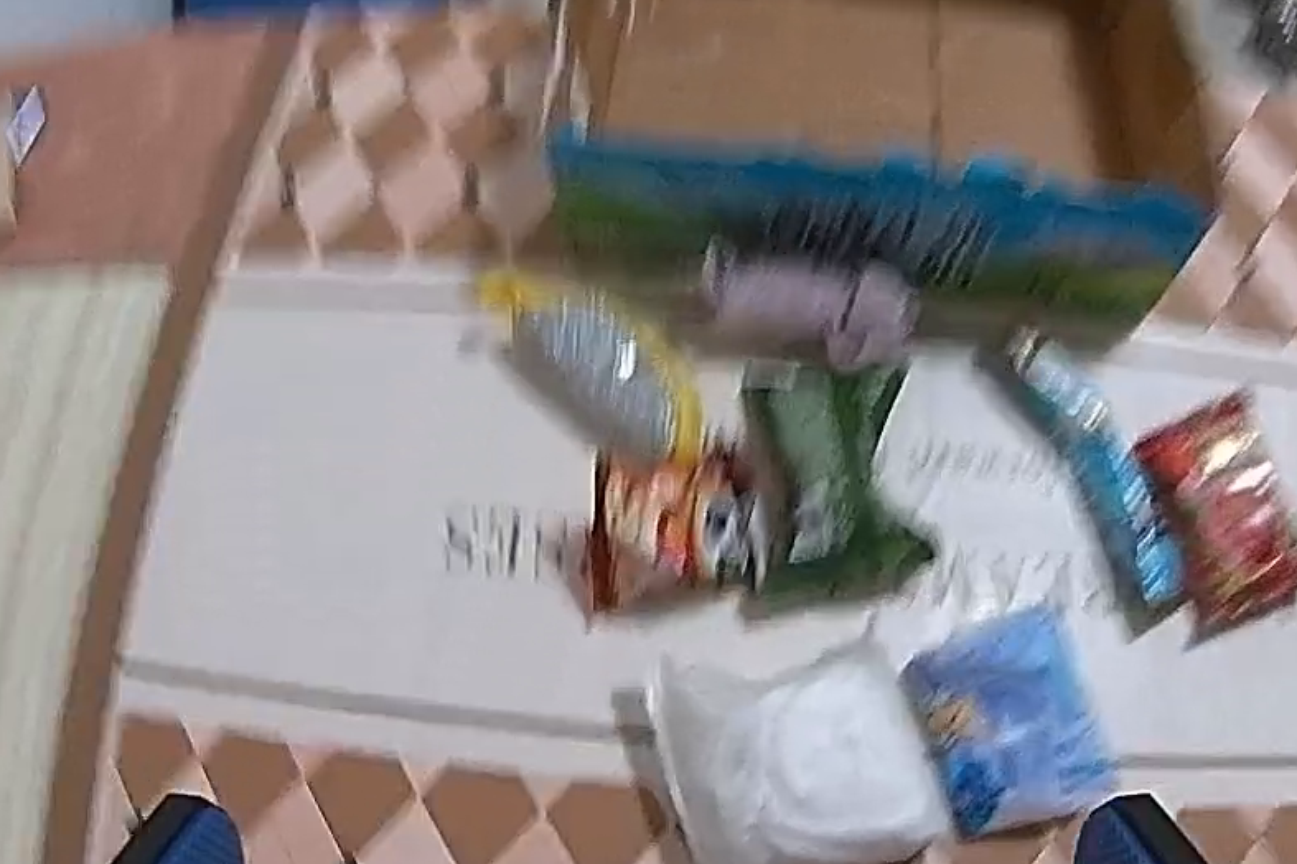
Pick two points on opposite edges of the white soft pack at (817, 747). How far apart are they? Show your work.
Real span ≈ 11.0 cm
Edge pixels: (670, 806), (911, 710)
Span in pixels = √((911 − 670)² + (806 − 710)²) = 259 px
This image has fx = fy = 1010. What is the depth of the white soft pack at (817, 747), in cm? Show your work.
Distance from the camera = focal length × real span ÷ span in pixels = 1010 × 11.0 ÷ 259 = 42.9 cm
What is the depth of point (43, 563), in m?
0.507
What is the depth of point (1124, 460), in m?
0.480
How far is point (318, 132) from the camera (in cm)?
60.1
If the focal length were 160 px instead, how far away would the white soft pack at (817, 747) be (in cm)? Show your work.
Distance from the camera = focal length × real span ÷ span in pixels = 160 × 11.0 ÷ 259 = 6.8 cm
